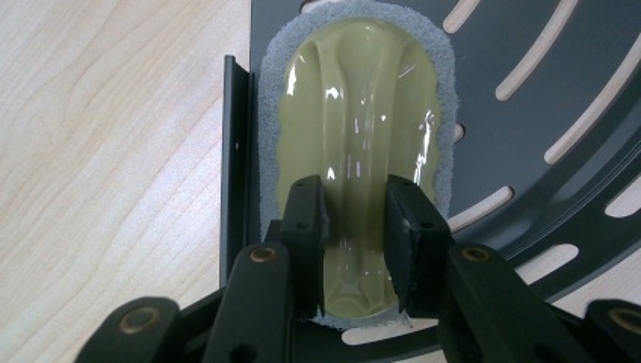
**When you look at this photo, can you tell me which of the two, the yellow-green scrubber handle near (356, 114) or the spot at (479, 109), is positioned farther away from the camera that took it?**
spot at (479, 109)

**Is the spot at (70, 344) more than 36 centimeters from where the picture was taken? Write 1 for yes and 0 for no.**
0

**How far away from the viewer does the spot at (100, 67) sit? Give it in cm. Just the number.**
15.2

**Estimate how far the yellow-green scrubber handle near (356, 114) lies from the spot at (396, 162) in the physical scene. Give it in cm. Just the number.**
2.7

**Estimate, in the real 3D scene, the distance from the spot at (100, 67) to the spot at (479, 109). Give it in cm. Just the number.**
18.0

